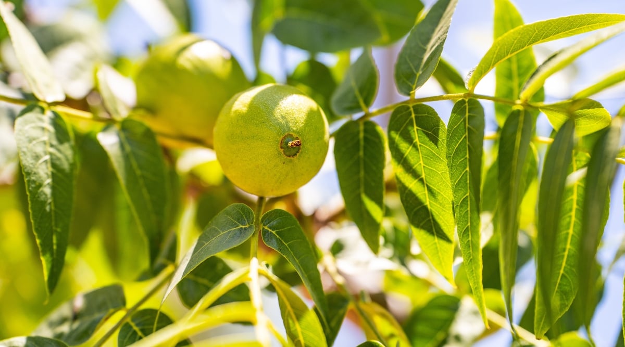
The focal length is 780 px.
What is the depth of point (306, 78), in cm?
44.8
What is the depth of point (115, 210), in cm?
43.7
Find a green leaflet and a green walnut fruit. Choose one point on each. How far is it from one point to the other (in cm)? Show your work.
Green leaflet: at (467, 187), depth ≈ 29.0 cm
Green walnut fruit: at (186, 87), depth ≈ 37.6 cm
Gap across the image ≈ 12.7 cm
Depth gap = 37.6 - 29.0 = 8.6 cm
Distance = √(gap across the image² + depth gap²) = √(12.7² + 8.6²) = 15.3 cm
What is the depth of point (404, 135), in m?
0.316
